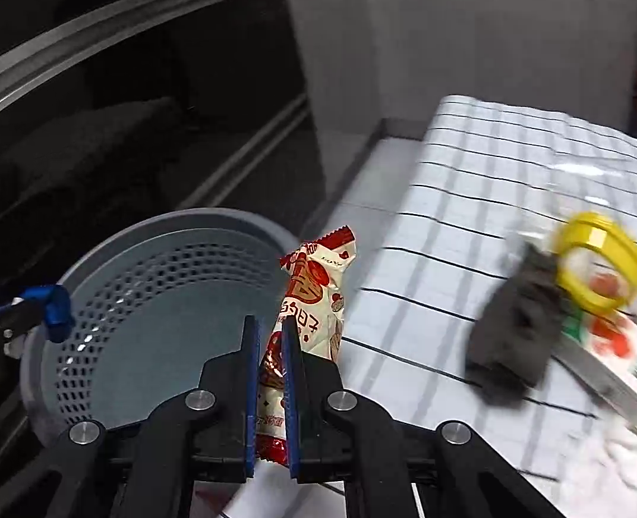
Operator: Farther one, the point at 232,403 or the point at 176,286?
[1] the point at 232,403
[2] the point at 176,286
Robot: 2
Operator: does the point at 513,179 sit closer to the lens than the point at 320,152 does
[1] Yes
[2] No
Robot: 1
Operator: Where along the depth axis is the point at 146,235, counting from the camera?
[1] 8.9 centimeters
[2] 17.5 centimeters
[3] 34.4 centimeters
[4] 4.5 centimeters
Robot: 3
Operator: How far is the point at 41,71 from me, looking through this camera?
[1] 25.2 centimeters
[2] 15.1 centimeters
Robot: 1
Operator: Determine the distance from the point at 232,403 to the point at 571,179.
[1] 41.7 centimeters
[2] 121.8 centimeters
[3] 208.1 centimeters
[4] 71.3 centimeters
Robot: 1
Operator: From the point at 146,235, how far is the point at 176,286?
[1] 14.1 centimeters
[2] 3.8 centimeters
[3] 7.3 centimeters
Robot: 3
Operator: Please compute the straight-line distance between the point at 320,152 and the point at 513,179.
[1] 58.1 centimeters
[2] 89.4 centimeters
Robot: 1
